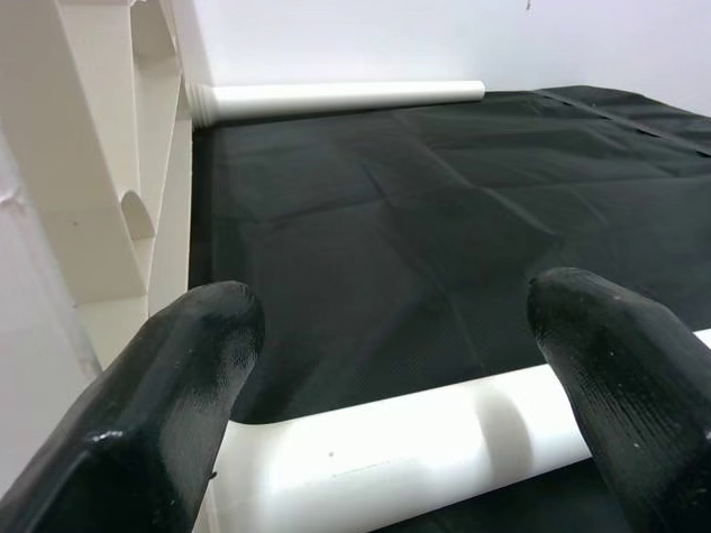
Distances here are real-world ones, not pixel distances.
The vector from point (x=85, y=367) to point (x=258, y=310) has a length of 0.03 meters.
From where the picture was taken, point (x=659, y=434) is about 0.06 meters away.
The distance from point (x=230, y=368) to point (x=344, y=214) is 0.25 meters.
